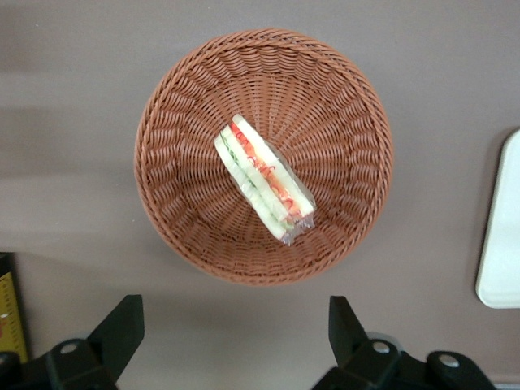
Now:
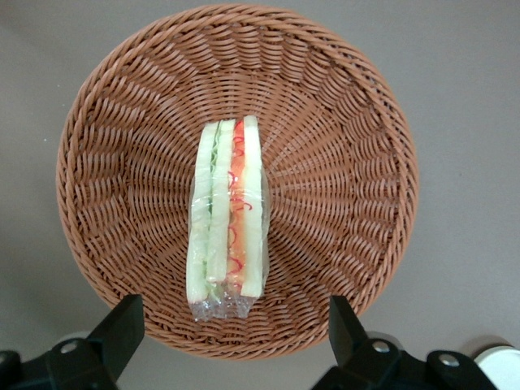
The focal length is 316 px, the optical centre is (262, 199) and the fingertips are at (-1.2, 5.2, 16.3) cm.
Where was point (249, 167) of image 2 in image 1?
[257, 146]
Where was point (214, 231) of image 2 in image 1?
[264, 194]
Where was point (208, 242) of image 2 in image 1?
[265, 202]
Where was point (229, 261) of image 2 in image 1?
[284, 204]
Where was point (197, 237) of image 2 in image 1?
[257, 204]
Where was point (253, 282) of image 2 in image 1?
[305, 205]
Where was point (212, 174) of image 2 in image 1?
[239, 165]
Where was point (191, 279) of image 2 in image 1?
[270, 226]
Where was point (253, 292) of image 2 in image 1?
[309, 210]
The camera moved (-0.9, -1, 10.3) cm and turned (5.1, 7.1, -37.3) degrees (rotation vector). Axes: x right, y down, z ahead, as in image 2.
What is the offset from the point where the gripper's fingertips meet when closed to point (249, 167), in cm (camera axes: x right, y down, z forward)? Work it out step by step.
In image 1: (257, 146)
Lens distortion: small
Without the rotation = (257, 146) rotated by (-5.1, -7.1, 37.3) degrees = (245, 168)
Parallax in x = 245 - 249 = -4 px, too small to triangulate
Depth ≈ 22.9 cm
Right of the camera = (x - centre x) × depth / focal length = (249 - 262) × 22.9 / 316 = -0.9 cm
Down from the camera = (y - centre y) × depth / focal length = (167 - 199) × 22.9 / 316 = -2.3 cm
From the fingertips = (right, down, depth) - fingertips = (-0.9, -2.3, 22.9) - (-1.2, 5.2, 16.3) = (0.3, -7.5, 6.6) cm
Would the fingertips close on that exact spot? no
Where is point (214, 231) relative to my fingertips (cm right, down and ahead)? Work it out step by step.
In image 1: (264, 194)
Lens distortion: small
Without the rotation = (264, 194) rotated by (-5.1, -7.1, 37.3) degrees = (221, 210)
Parallax in y = 210 - 231 = -21 px
Pixels from centre = 210 - 199 = 11 px
Depth = (focal length × move down - pixels from centre × move ahead) / parallax = (316 × (-1) - 11 × 10.3) / (-21) = (-316 - 113.3) / (-21) = -429.3 / (-21) = 20.4 cm
Right of the camera = (x - centre x) × depth / focal length = (214 - 262) × 20.4 / 316 = -3.1 cm
Down from the camera = (y - centre y) × depth / focal length = (231 - 199) × 20.4 / 316 = 2.1 cm
From the fingertips = (right, down, depth) - fingertips = (-3.1, 2.1, 20.4) - (-1.2, 5.2, 16.3) = (-1.9, -3.1, 4.1) cm
Would the fingertips close on that exact spot? no
